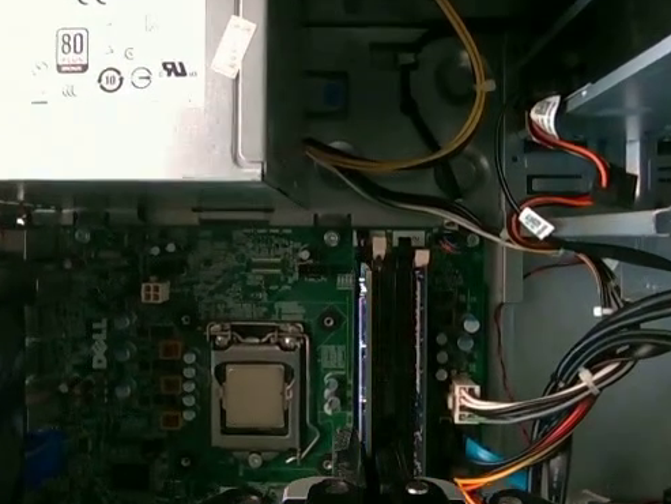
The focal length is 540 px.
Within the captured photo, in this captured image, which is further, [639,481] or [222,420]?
[639,481]

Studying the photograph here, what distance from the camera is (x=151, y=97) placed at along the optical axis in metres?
0.139

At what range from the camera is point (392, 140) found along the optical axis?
28.9 centimetres

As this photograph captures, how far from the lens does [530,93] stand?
0.726ft

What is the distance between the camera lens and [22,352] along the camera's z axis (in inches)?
9.19

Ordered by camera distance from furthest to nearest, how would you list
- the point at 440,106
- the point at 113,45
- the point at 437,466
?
the point at 440,106
the point at 437,466
the point at 113,45

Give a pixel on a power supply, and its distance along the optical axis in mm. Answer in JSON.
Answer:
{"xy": [61, 41], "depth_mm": 139}

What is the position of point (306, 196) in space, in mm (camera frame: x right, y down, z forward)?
(-15, -28, 276)

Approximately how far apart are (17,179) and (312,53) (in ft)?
0.613

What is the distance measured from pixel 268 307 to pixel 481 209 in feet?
0.406

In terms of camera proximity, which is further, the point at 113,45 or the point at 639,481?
the point at 639,481

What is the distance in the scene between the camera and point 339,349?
28.2 centimetres

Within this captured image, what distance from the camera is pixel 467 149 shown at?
289mm

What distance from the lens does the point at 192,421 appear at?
0.926ft

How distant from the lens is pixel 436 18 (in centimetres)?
27.8

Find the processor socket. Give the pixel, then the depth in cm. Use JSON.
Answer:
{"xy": [256, 395], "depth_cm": 27.7}

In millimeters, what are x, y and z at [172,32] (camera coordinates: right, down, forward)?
(-43, -57, 138)

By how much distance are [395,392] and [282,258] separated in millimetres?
89
